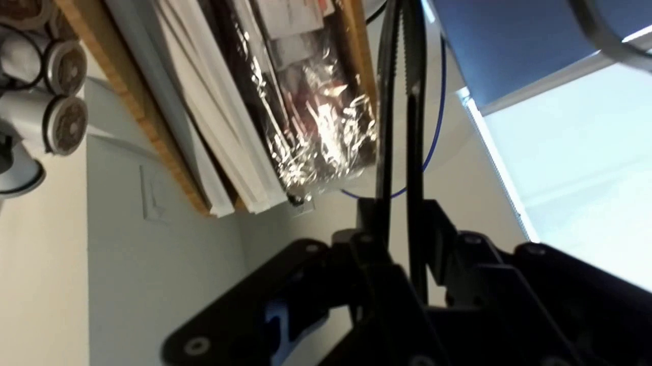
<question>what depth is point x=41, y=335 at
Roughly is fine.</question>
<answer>That's 56cm.</answer>
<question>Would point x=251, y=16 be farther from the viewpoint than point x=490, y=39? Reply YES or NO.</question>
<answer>NO</answer>
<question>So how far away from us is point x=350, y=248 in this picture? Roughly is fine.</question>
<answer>About 12cm.</answer>
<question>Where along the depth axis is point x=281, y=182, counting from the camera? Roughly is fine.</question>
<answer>The camera is 32cm from point x=281, y=182.</answer>
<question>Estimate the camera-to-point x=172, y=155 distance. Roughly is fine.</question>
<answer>About 28cm from the camera.</answer>
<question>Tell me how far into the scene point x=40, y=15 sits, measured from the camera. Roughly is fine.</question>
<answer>About 30cm.</answer>
